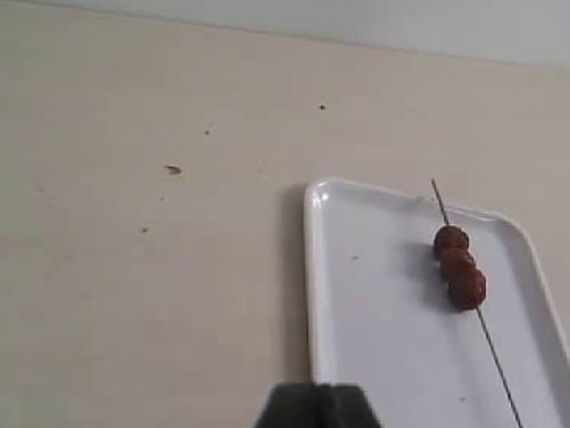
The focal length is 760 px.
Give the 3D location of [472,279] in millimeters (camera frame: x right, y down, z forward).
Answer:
(133, 46, 537)

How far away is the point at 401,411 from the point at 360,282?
10.3 cm

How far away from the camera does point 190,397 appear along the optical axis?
43.7 centimetres

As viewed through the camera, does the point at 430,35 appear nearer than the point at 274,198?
No

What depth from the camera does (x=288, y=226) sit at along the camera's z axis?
56.0 cm

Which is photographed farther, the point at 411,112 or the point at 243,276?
the point at 411,112

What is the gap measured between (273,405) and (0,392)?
0.343 m

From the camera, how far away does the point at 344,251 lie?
55.7 cm

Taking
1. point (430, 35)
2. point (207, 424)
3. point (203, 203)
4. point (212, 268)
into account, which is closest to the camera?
point (207, 424)

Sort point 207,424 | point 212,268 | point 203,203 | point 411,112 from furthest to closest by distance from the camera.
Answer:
point 411,112 > point 203,203 > point 212,268 > point 207,424

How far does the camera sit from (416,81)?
76.0 centimetres

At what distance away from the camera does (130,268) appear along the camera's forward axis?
0.492 meters

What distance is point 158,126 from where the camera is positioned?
599mm

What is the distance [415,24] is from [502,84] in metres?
0.117

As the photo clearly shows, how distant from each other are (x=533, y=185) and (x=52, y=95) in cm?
41.7

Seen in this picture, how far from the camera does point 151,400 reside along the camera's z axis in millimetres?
429

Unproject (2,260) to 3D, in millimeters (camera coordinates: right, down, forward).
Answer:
(-169, 28, 469)

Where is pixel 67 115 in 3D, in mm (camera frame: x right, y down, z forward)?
(-160, -72, 579)

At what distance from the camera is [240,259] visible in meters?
0.524

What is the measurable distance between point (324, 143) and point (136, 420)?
0.307 meters

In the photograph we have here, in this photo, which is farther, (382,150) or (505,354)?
(382,150)

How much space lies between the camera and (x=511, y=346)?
0.538 metres

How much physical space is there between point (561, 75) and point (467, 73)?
0.440 ft
